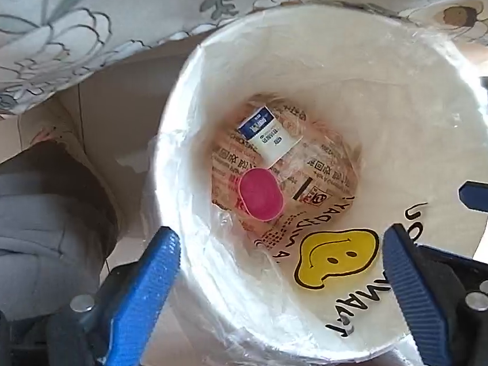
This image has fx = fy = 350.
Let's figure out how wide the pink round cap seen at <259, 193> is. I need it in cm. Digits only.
5.4
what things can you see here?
a white bin, a pink round object, a small blue and white packet, brown printed packaging, floral fabric, a person's leg and blue and black gripper fingers.
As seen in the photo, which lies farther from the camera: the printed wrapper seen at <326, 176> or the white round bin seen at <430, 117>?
printed wrapper
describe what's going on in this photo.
the camera looks down into a round white bin with a smiley face and lettering on it, with a few bits of packaging and a pink round thing at the bottom. blue and black gripper fingers reach in from the lower edge. there's flower-patterned fabric along the top and someone's leg in grey at the left.
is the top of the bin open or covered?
it's open
